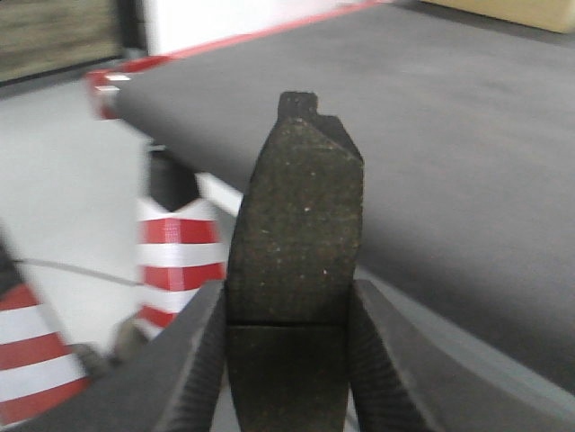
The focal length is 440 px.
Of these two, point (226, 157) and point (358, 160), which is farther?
point (226, 157)

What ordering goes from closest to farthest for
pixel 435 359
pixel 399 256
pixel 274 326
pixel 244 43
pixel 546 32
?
pixel 435 359
pixel 274 326
pixel 399 256
pixel 244 43
pixel 546 32

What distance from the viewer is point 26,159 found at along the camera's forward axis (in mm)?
2029

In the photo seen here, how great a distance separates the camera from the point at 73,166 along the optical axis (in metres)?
2.004

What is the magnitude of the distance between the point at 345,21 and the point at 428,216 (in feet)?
2.648

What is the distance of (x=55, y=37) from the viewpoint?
2.489m

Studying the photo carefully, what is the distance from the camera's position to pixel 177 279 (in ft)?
3.359

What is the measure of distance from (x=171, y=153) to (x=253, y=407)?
0.694 meters

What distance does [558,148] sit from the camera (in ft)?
2.183

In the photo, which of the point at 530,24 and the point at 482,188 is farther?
the point at 530,24

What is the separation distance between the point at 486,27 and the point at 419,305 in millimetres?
967

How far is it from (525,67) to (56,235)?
1.562 m

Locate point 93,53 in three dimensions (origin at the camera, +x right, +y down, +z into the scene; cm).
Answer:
(-116.1, -89.3, 270.4)

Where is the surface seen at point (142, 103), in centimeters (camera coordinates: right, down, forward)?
(-25.9, -17.7, 80.3)

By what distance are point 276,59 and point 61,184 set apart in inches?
53.03

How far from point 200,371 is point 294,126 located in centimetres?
6.6

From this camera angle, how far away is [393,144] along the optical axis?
2.184ft

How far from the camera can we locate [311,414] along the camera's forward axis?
0.413 ft

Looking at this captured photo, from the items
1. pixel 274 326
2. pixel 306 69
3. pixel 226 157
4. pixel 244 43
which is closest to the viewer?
pixel 274 326

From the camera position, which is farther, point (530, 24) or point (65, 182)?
point (65, 182)

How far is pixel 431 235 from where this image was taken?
50.8cm

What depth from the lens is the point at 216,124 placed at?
717 mm

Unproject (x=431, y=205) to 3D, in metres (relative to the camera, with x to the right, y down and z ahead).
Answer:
(0.179, 0.005, 0.546)
